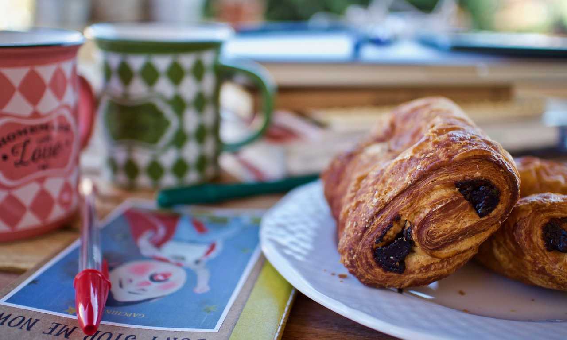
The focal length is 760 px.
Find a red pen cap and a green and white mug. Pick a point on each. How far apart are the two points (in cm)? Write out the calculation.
Red pen cap: pixel (91, 297), depth ≈ 31.4 cm
Green and white mug: pixel (166, 101), depth ≈ 43.5 cm
Gap across the image ≈ 9.4 cm
Depth gap = 43.5 - 31.4 = 12.1 cm
Total distance = √(gap across the image² + depth gap²) = √(9.4² + 12.1²) = 15.3 cm
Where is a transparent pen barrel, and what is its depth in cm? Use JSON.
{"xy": [89, 238], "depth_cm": 36.9}
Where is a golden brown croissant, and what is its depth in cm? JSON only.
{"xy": [419, 194], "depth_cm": 31.2}
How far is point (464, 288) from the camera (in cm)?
34.0
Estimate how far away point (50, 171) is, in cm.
37.4
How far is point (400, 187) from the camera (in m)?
0.315
